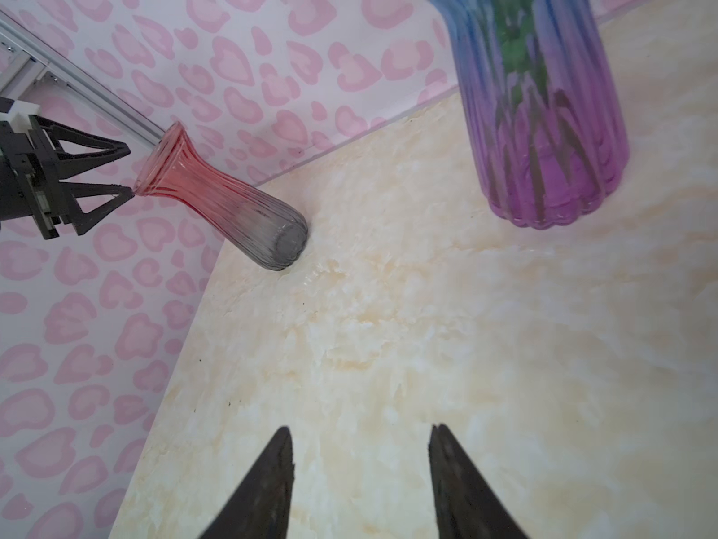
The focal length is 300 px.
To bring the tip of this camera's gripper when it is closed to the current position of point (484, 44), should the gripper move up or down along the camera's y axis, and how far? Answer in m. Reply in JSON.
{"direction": "up", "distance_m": 0.171}

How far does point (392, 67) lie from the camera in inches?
17.17

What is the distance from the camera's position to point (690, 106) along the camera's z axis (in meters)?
0.23

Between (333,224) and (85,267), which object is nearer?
(333,224)

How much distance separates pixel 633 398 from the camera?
189 mm

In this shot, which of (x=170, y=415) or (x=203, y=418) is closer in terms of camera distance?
(x=203, y=418)

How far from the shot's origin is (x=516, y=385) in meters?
0.23

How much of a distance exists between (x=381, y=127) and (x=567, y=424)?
0.44 metres

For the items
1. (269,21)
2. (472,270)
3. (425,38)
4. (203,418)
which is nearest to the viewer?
(472,270)

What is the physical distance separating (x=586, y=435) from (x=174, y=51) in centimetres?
69.0

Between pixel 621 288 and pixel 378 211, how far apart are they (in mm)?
265

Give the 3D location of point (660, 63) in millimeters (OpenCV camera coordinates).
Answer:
(261, -167, 261)

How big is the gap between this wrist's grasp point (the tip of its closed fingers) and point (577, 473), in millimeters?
184

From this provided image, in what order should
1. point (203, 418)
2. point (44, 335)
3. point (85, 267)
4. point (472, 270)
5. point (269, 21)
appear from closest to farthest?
point (472, 270) → point (269, 21) → point (203, 418) → point (44, 335) → point (85, 267)

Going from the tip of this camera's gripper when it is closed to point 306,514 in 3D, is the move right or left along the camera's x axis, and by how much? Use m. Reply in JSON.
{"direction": "left", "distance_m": 0.050}

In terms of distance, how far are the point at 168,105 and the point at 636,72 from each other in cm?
71.6

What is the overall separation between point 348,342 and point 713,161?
1.090 feet

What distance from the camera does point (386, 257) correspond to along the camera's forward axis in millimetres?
366

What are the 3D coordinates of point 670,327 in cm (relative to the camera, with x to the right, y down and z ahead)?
(19.9, 3.4, 19.2)

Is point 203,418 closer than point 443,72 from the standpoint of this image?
No

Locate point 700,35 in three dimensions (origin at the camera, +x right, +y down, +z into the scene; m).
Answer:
(0.283, -0.181, 0.251)

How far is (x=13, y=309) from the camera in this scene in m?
0.50

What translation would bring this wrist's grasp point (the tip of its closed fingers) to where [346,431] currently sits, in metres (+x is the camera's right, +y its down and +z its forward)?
(-0.012, 0.102, 0.209)

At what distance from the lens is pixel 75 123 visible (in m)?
0.57

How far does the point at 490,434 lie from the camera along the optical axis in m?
0.23

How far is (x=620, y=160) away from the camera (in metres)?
0.22

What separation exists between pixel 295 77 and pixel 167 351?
59.0 centimetres
